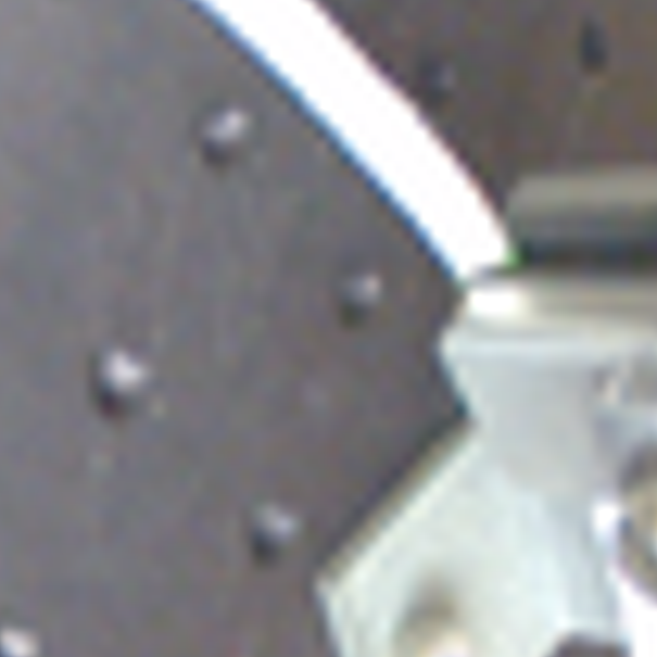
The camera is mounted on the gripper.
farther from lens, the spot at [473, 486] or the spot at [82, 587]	spot at [473, 486]
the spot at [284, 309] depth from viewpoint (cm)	15.2
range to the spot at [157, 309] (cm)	14.1
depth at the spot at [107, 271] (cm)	13.7
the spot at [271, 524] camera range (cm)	15.3
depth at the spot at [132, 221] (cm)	13.9
